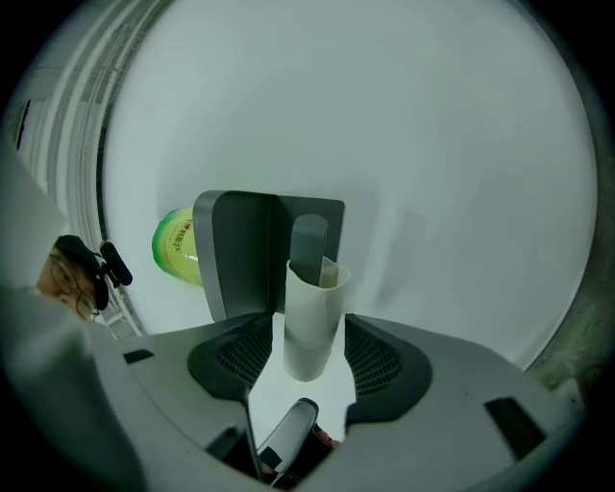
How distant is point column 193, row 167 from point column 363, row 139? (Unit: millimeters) Around 234 mm
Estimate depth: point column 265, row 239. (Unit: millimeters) Around 164 mm
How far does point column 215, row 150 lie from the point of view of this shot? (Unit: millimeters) Around 157 mm
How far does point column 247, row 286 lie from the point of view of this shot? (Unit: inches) Around 5.2 in
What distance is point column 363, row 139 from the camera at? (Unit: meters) Around 0.119 m
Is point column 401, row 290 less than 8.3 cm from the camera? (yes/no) No
